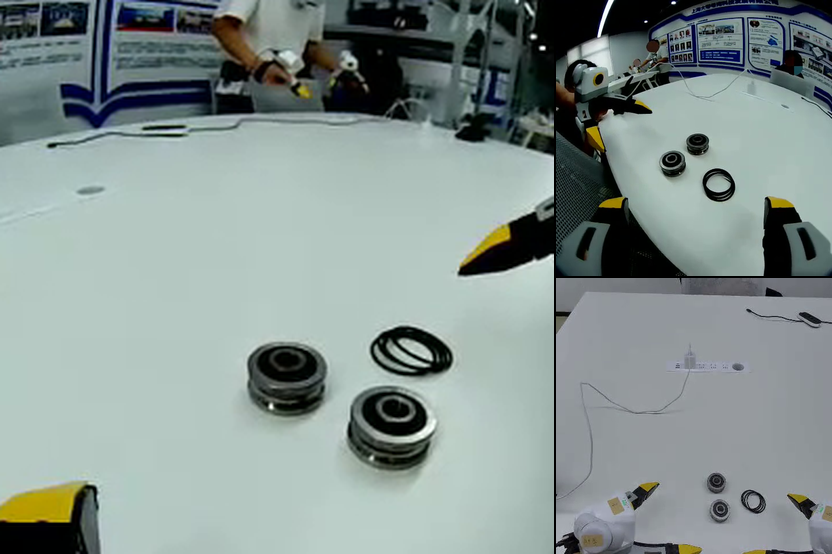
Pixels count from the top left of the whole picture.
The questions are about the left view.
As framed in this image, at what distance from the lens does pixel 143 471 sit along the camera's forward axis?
185 millimetres

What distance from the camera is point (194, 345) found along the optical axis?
27.7 centimetres

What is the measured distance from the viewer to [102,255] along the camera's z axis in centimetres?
39.1

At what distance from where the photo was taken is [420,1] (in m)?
2.200

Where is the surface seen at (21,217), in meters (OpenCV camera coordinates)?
(-0.312, -0.072, 0.474)

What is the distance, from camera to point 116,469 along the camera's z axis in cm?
18.5

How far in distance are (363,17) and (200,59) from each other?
1.082m

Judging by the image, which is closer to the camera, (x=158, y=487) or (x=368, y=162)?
(x=158, y=487)

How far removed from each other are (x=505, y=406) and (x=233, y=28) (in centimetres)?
152.7

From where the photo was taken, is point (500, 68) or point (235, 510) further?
point (500, 68)

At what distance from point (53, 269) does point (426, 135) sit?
1.256 metres

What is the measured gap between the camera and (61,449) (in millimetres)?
190

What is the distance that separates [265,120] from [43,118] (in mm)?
670

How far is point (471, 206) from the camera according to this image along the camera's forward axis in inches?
23.76

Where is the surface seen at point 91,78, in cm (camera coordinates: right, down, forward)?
(-104.7, -107.2, 212.2)

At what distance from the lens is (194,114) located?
2.791m

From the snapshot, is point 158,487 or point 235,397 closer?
point 158,487
